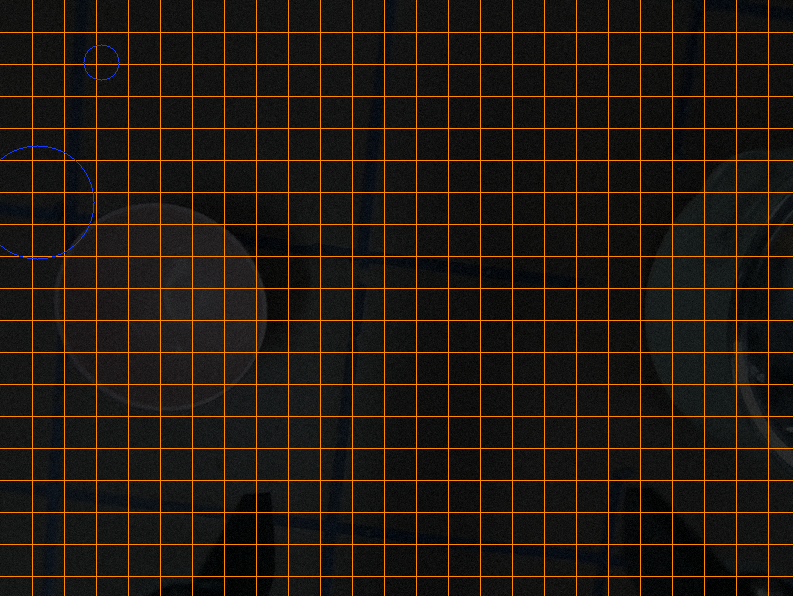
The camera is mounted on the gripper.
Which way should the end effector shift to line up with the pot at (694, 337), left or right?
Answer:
Right
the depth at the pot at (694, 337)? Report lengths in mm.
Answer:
~422 millimeters
